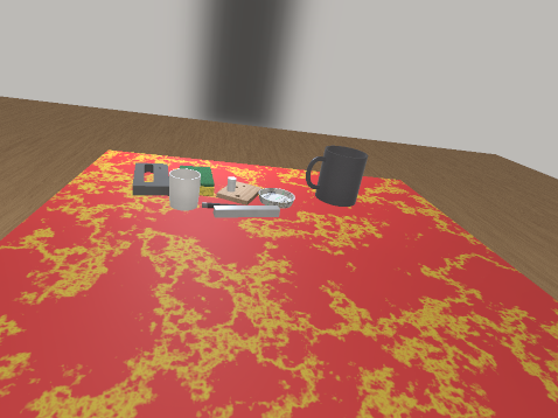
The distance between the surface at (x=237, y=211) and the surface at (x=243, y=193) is 9.4 cm.
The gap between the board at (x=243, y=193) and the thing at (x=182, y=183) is 4.9 cm.
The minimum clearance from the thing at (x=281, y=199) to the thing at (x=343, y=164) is 4.2 cm.
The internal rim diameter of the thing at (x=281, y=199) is 7.2 cm.
